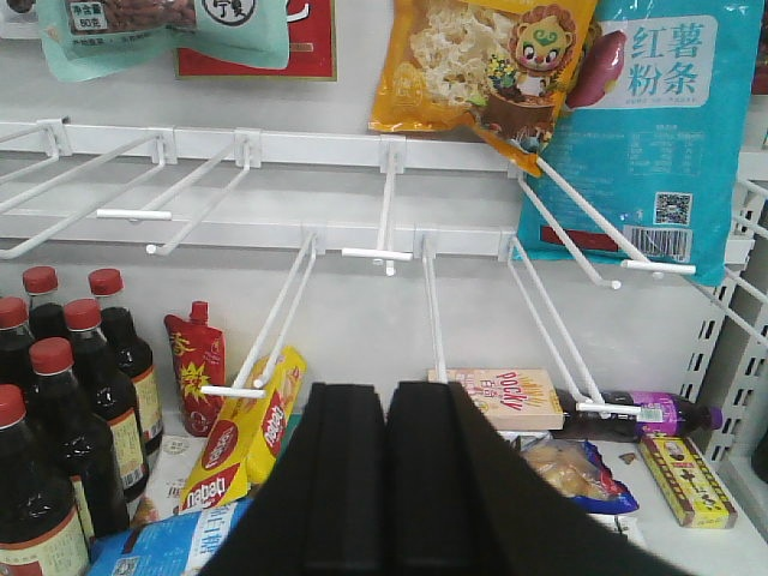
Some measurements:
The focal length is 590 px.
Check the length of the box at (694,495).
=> ~0.116 m
